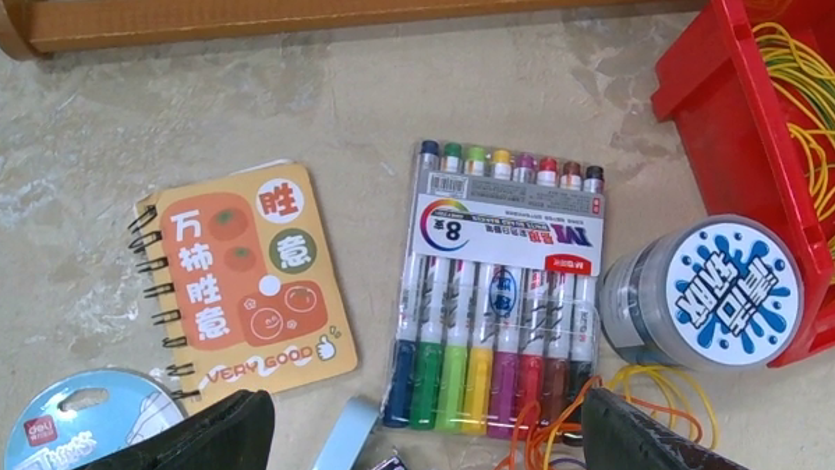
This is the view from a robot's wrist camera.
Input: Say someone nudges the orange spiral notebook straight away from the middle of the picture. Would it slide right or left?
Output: Left.
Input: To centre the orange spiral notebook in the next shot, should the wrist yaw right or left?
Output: Left.
